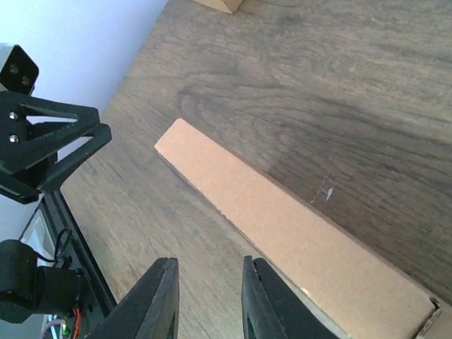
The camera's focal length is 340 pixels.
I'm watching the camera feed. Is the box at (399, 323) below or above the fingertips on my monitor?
below

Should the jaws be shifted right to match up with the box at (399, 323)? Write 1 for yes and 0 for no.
1

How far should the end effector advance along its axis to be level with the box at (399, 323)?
13 millimeters

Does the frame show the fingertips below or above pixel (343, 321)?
above

